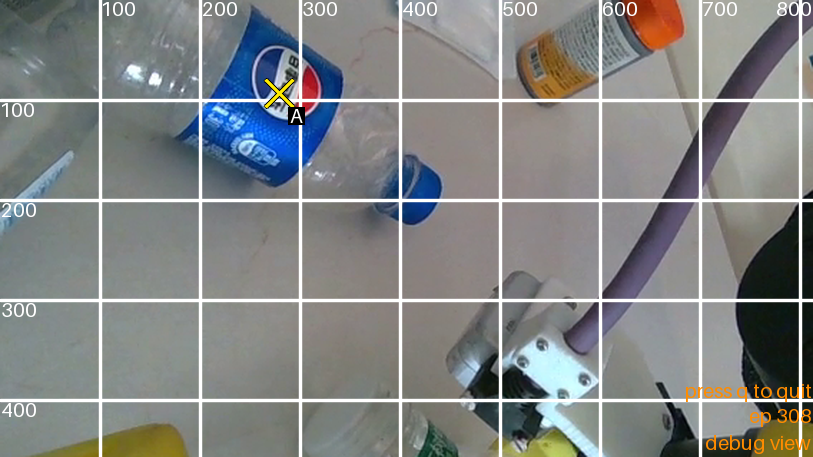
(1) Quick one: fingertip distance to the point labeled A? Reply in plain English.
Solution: I estimate 15.2 cm.
